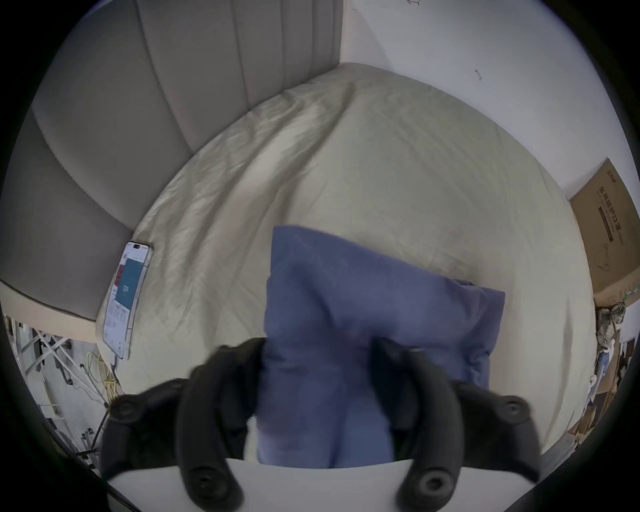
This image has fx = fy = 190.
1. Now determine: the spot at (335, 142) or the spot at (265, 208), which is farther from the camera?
The spot at (335, 142)
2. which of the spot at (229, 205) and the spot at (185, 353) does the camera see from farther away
The spot at (229, 205)
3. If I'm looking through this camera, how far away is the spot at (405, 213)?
21.9 centimetres
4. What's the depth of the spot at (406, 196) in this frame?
22.9 centimetres
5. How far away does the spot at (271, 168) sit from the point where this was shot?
23.6 centimetres
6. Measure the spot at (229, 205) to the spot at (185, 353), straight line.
18.0 centimetres
